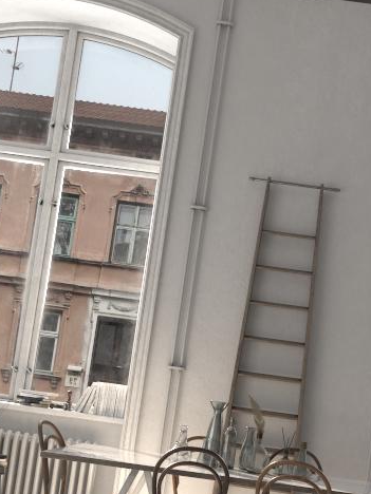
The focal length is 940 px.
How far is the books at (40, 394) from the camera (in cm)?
699.5
